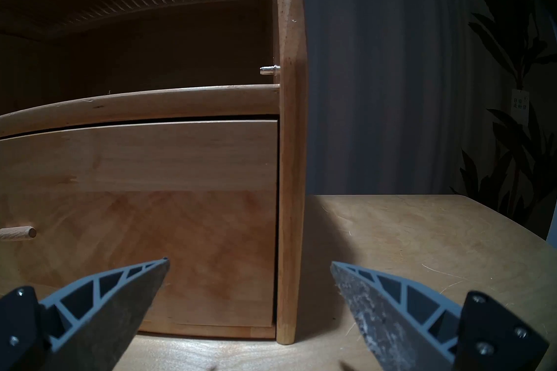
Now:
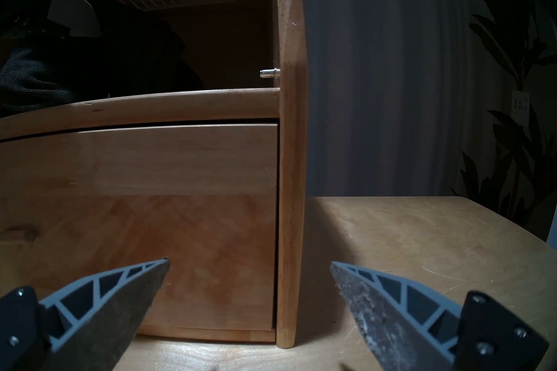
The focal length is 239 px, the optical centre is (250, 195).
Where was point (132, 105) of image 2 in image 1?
[133, 101]
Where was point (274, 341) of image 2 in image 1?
[275, 338]
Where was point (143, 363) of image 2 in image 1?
[143, 359]
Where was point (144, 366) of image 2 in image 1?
[144, 362]
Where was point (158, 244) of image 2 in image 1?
[158, 240]
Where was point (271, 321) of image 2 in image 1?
[271, 318]
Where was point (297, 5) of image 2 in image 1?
[297, 2]
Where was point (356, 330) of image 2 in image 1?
[356, 327]
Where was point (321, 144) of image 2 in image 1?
[321, 143]
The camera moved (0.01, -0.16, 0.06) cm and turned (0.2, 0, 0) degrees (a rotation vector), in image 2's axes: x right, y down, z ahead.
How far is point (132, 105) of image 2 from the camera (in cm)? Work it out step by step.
Same point in image 1: (133, 101)
Lens distortion: small
Without the rotation = (133, 101) rotated by (-0.2, 0, 0) degrees = (133, 102)
Shift in y = 102 − 105 = -3 px, too small to triangulate
Depth by eye ≈ 11.6 cm
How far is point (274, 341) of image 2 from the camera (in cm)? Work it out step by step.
Same point in image 1: (275, 338)
Lens distortion: too large to triangulate
Depth by eye ≈ 16.7 cm
